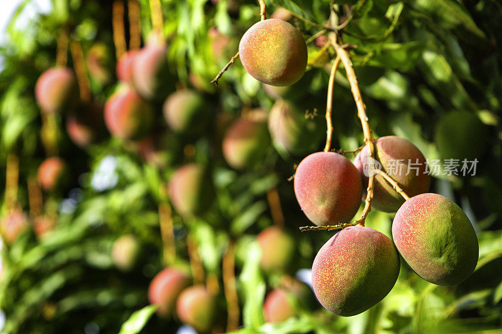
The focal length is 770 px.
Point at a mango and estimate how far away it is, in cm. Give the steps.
Pixel: (128, 115)
Endpoints: (113, 94), (144, 136)
Apparent size = sqrt((144 - 113)**2 + (136 - 94)**2) = 52 px
Physical size ~ 10.5 cm
Depth = focal length * physical size / apparent size = 770 * 10.5 / 52 = 155.5 cm
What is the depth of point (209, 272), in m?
1.569
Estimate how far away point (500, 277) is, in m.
1.071
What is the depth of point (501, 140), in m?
1.041
